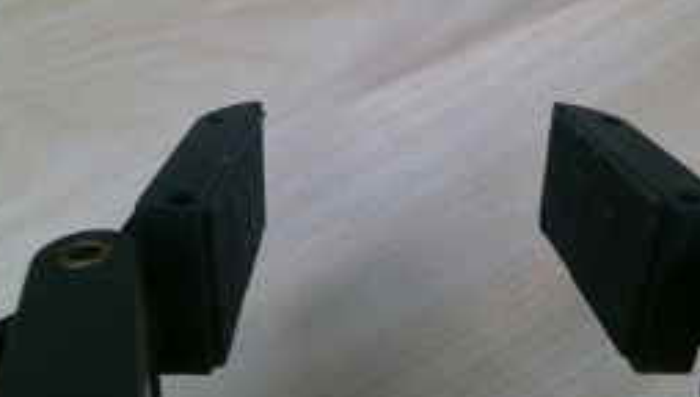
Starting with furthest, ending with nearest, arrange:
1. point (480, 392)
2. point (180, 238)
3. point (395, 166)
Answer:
point (395, 166), point (480, 392), point (180, 238)

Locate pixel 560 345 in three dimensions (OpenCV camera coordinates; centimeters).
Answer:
(4.4, 3.1, 12.6)

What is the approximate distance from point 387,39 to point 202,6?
0.173 feet

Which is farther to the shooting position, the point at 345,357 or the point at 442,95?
the point at 442,95

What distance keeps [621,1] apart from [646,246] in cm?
11.5

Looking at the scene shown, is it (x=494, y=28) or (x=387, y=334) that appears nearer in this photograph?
(x=387, y=334)

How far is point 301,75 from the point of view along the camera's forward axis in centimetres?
15.5

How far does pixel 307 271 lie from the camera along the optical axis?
134 mm

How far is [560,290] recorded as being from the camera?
13.1cm

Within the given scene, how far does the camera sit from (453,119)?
0.149 m

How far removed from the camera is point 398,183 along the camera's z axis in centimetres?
14.2

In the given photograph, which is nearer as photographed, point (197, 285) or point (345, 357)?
point (197, 285)

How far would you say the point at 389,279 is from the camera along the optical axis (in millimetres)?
133

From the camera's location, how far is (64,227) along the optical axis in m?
0.138

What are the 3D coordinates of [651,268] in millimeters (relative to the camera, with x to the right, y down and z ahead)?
(40, 9, 78)

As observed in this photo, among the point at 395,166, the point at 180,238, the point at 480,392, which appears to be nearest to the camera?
the point at 180,238

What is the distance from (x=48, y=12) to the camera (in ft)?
0.541

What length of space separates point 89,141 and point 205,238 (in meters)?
0.088

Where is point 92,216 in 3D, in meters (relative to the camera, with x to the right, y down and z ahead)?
(-0.059, 0.004, 0.139)

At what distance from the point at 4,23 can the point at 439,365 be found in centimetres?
14.5

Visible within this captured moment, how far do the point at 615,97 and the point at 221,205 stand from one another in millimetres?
116

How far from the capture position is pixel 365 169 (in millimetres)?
144
